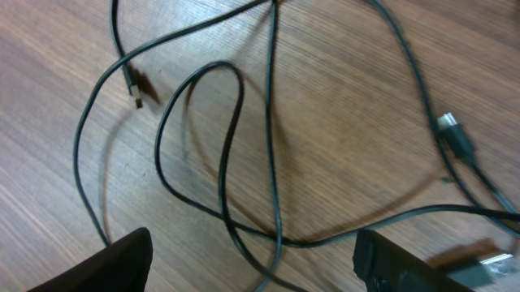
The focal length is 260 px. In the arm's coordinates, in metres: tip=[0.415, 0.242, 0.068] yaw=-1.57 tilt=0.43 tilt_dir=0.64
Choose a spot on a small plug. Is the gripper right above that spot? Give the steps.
Small plug: pixel (452, 132)
Going straight down, the gripper lands at: (290, 189)
Error right in the picture: about 0.087 m
Error up in the picture: about 0.039 m
Picture right, in the arm's axes = (cos(yaw), sin(yaw)) = (cos(-1.57), sin(-1.57)) = (0.001, -1.000)
Picture up, in the arm's axes = (-sin(yaw), cos(yaw)) = (1.000, 0.001)
Move = error right * picture right + error up * picture up = 0.087 * (0.001, -1.000) + 0.039 * (1.000, 0.001) = (0.039, -0.087) m
Target = tip + move = (0.415, 0.242) + (0.039, -0.087) = (0.454, 0.155) m
Distance to move = sqrt(0.039^2 + (-0.087)^2) = 0.095 m
Lined up (within 0.02 m)? 0.095 >= 0.02, so no
